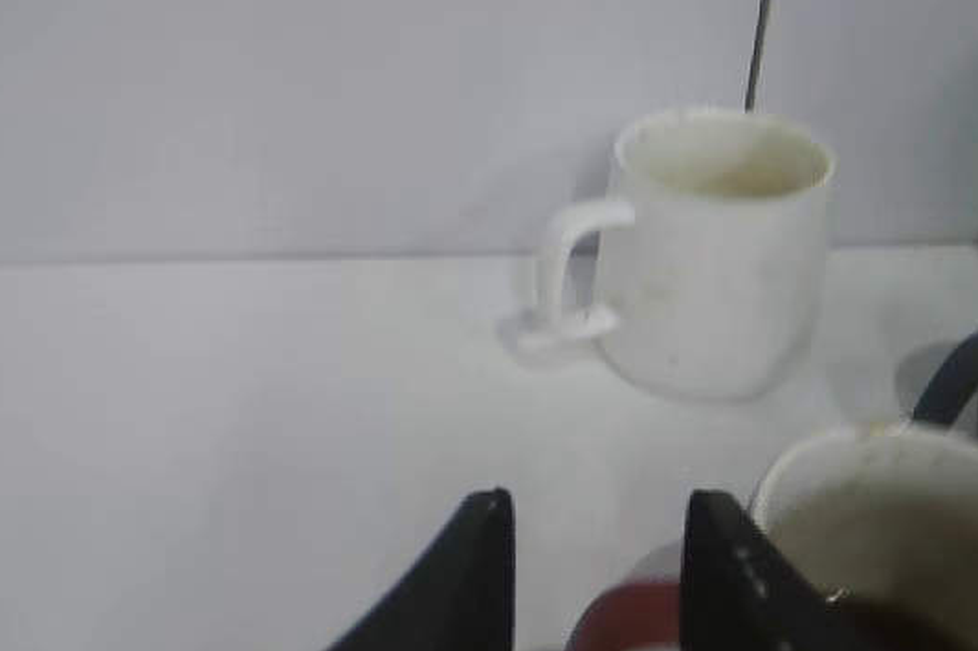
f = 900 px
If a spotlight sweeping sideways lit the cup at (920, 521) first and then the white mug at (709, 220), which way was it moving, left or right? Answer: Left
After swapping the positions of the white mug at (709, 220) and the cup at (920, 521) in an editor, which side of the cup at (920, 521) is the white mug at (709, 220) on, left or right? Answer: Right
